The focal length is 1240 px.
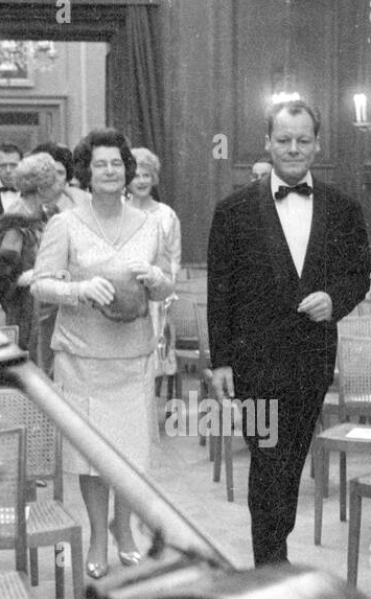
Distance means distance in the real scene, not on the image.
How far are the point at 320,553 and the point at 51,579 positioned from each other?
117cm

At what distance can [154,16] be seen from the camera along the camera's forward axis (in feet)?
38.2

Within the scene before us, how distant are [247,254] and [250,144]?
806 centimetres

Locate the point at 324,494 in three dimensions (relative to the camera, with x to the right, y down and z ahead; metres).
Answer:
(0.63, 0.88, 5.54)

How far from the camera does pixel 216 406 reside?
6537 millimetres

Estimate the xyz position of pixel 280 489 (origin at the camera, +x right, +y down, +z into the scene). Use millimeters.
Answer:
(300, 597, 3880)

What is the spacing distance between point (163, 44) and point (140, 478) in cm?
1077

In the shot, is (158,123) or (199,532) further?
(158,123)

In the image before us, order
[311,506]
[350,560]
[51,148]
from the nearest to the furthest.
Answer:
[350,560] → [311,506] → [51,148]

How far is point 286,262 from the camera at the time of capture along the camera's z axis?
12.9 feet

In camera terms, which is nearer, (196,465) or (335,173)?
(196,465)

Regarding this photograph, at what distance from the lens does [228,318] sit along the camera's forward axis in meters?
3.95

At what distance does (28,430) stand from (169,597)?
322 centimetres

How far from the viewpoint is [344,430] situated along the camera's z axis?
5435 mm

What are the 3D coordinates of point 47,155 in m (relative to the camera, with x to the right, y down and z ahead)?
(-0.69, -0.71, 6.39)

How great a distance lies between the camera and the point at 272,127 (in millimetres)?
3867

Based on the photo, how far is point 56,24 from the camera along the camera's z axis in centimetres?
1174

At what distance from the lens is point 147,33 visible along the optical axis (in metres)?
11.6

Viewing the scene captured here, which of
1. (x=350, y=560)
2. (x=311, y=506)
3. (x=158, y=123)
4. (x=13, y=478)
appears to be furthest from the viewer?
(x=158, y=123)

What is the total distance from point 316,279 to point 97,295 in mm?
699

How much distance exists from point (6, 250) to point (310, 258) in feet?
7.91

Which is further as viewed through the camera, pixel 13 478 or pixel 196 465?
pixel 196 465

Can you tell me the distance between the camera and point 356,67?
1174 cm
